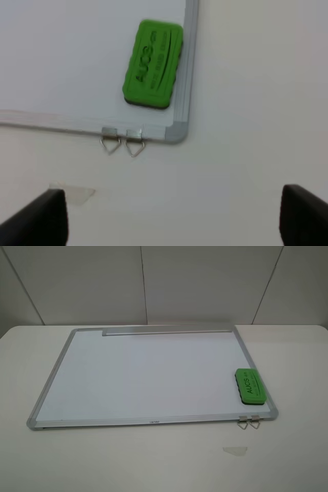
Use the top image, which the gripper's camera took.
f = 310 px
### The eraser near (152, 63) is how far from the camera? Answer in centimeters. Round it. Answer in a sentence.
The range from the camera to the eraser near (152, 63) is 38 centimeters.

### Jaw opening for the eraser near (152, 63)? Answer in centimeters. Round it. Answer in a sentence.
The span of the eraser near (152, 63) from edge to edge is 6 centimeters.

